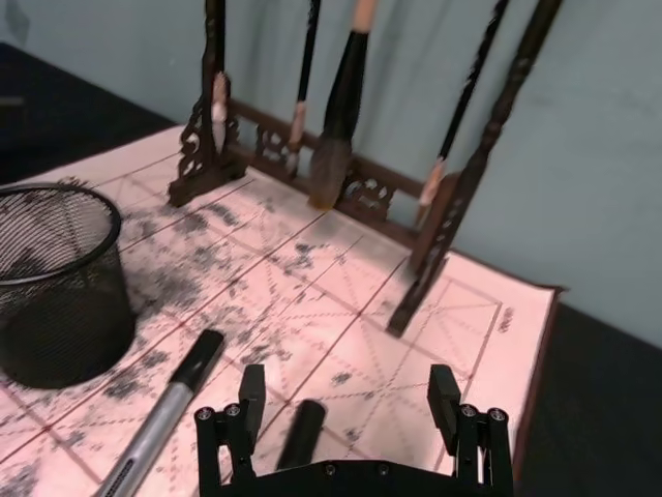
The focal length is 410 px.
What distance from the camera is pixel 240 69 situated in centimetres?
46.0

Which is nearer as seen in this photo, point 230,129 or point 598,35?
point 598,35

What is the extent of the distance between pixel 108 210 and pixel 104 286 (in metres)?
0.045

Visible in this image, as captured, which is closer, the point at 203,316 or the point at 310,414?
the point at 310,414

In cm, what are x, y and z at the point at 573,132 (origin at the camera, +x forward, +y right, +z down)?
(33.1, 20.1, -9.5)

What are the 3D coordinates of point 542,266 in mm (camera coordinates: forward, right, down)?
(396, 209, 18)

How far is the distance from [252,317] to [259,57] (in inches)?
11.45

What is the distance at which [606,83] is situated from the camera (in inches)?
12.02

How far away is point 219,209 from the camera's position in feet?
1.337

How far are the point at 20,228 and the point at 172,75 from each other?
12.75 inches

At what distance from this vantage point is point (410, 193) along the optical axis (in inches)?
12.07

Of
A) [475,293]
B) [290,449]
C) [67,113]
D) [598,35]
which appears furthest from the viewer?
[67,113]

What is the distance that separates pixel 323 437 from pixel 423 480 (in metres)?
0.155

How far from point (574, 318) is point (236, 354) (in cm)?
29.8

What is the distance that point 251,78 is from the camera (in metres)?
0.458

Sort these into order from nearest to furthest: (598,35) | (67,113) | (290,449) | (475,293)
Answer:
(290,449)
(598,35)
(475,293)
(67,113)

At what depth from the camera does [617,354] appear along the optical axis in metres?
0.338

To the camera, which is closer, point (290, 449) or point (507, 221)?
point (290, 449)

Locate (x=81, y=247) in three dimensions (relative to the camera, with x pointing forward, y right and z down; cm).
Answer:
(23.5, -14.4, 0.0)

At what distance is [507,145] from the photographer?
360 millimetres

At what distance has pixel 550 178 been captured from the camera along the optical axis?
1.166ft

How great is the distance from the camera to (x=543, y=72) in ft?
1.054

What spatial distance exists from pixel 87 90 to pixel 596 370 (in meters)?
0.679
